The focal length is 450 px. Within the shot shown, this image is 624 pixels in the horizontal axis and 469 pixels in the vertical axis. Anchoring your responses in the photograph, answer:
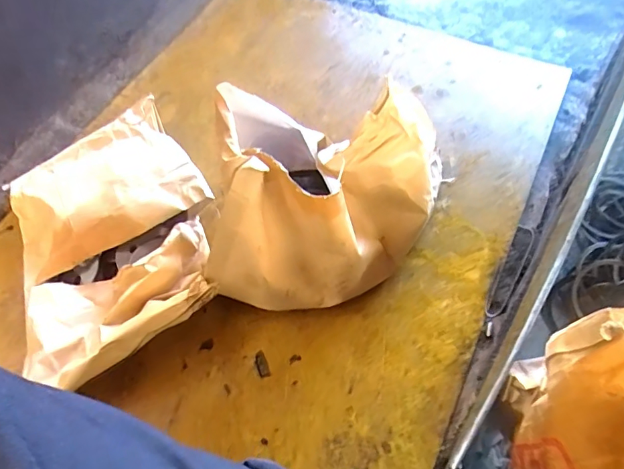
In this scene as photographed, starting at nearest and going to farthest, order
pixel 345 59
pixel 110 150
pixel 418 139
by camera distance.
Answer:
1. pixel 418 139
2. pixel 110 150
3. pixel 345 59

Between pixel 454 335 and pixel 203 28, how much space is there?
39.19 inches

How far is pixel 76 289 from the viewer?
0.86 m

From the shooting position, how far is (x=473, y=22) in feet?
4.10

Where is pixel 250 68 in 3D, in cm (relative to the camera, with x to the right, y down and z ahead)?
(-15.5, -41.5, 112.7)

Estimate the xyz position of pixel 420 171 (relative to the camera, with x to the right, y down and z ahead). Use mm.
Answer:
(181, -105, 756)

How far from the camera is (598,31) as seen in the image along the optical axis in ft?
3.97

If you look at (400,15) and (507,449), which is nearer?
(507,449)

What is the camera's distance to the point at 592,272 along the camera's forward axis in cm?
72.1

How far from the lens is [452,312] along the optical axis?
0.85 meters

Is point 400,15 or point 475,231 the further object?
point 400,15

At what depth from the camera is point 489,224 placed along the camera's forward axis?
3.035 ft

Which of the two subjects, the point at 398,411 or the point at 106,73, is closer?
the point at 398,411

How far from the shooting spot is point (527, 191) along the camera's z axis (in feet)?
3.16

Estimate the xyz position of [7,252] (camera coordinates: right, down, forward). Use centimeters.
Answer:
(-65.1, 3.8, 96.4)

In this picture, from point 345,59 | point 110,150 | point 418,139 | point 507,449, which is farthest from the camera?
point 345,59

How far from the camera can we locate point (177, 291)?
826 millimetres

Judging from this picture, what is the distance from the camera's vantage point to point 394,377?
0.80 meters

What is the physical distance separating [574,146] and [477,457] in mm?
757

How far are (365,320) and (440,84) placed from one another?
632 mm

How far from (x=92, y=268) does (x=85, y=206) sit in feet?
0.41

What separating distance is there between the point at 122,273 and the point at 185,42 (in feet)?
2.24

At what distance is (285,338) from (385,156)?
37.2 centimetres
